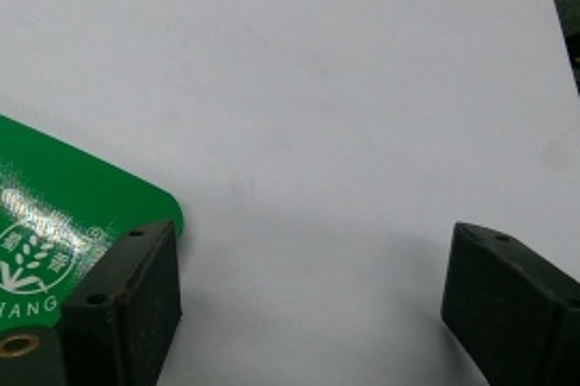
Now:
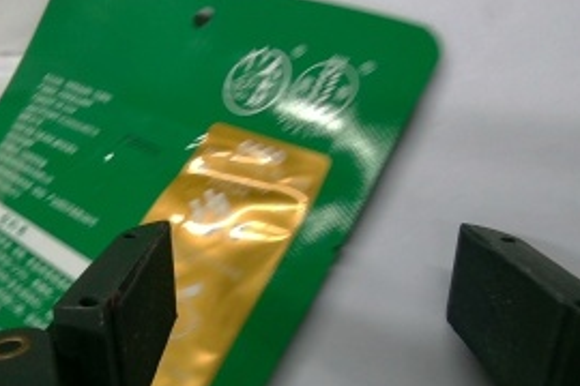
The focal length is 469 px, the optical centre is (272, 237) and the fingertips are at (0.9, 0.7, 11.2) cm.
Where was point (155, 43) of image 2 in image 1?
out of view
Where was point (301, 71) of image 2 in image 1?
[8, 224]
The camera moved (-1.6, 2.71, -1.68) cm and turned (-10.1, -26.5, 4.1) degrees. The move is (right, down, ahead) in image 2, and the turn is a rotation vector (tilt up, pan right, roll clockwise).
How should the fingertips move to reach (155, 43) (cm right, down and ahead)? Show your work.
Match in image 1: out of view, so can't triangulate
Estimated depth ≈ 16.2 cm
Right of the camera = (x − centre x) × depth / focal length = (155 − 272) × 16.2 / 469 = -4.0 cm
Down from the camera = (y − centre y) × depth / focal length = (43 − 237) × 16.2 / 469 = -6.7 cm
From the fingertips = (right, down, depth) − fingertips = (-4.0, -6.7, 16.2) − (0.9, 0.7, 11.2) = (-4.9, -7.4, 5.0) cm
Is that point where the fingertips would close? no
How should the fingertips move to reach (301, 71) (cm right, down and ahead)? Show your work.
Match in image 1: (8, 224)
Lens distortion: small
Corrected for the turn = (8, 224) rotated by (10.1, 26.5, -4.1) degrees = (244, 155)
Shift in y = 155 − 71 = 84 px
Pixels from centre = 155 − 237 = -82 px
Depth = (focal length × move down − pixels from centre × move ahead) / shift = (469 × 2.71 − (-82) × (-1.68)) / 84 = (1270.99 − 137.76) / 84 = 1133.23 / 84 = 13.5 cm
Right of the camera = (x − centre x) × depth / focal length = (301 − 272) × 13.5 / 469 = 0.8 cm
Down from the camera = (y − centre y) × depth / focal length = (71 − 237) × 13.5 / 469 = -4.8 cm
From the fingertips = (right, down, depth) − fingertips = (0.8, -4.8, 13.5) − (0.9, 0.7, 11.2) = (-0.1, -5.5, 2.3) cm
Is that point where the fingertips would close? no
